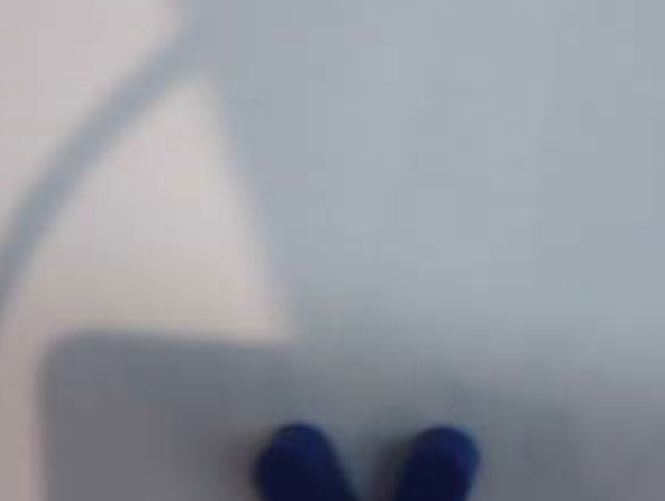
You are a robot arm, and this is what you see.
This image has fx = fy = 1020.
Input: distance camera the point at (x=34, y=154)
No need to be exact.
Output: Close to 0.11 m.
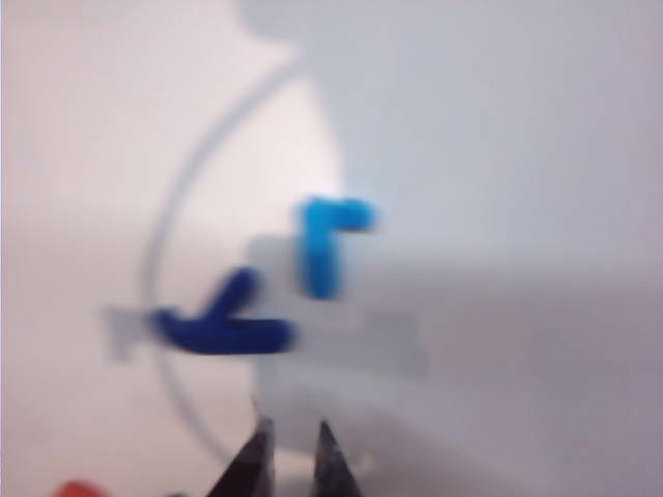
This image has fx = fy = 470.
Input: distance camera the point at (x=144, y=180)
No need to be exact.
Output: Close to 0.12 m.
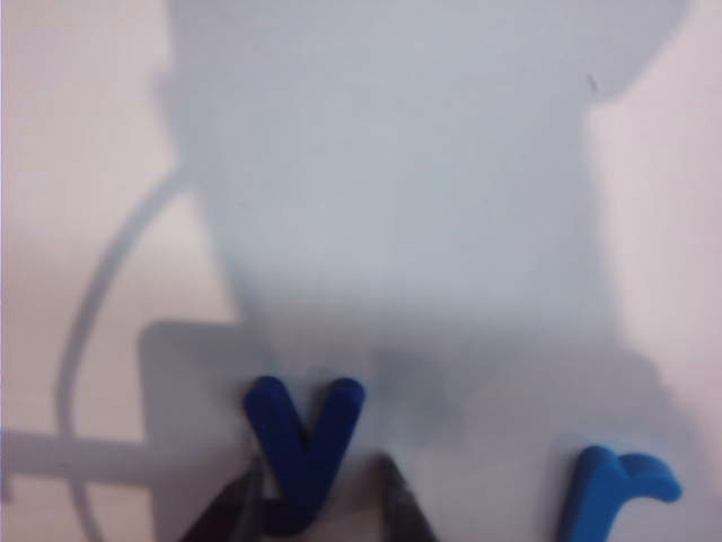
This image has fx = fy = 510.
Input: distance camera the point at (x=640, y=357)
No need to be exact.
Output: Close to 0.09 m.
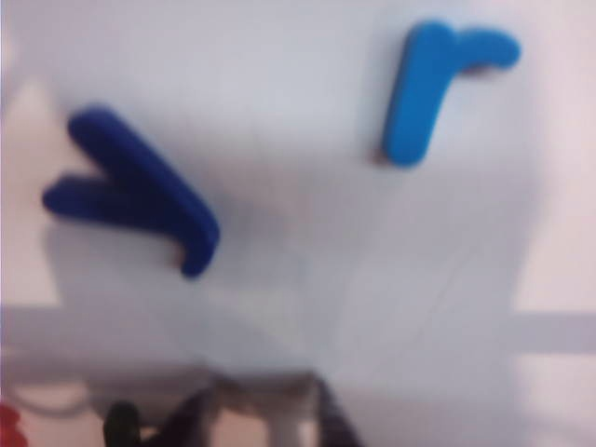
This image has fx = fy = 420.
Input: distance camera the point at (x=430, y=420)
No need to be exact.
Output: Close to 0.11 m.
